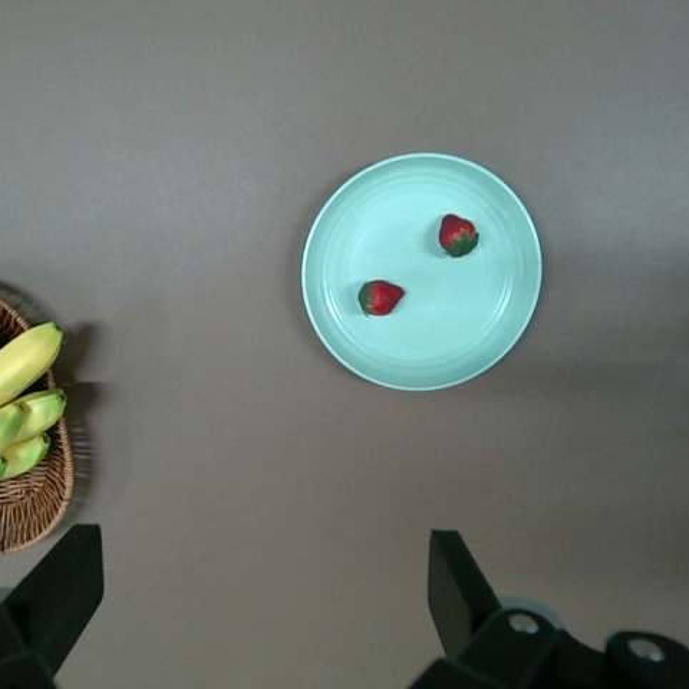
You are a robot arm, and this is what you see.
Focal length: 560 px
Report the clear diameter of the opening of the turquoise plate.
Approximately 7.4 in.

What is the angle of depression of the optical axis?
Approximately 78 degrees.

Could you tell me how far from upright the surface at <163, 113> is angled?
Approximately 90 degrees.

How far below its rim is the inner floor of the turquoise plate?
Approximately 0.6 in.

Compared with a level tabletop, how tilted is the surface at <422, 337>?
Approximately 4 degrees.

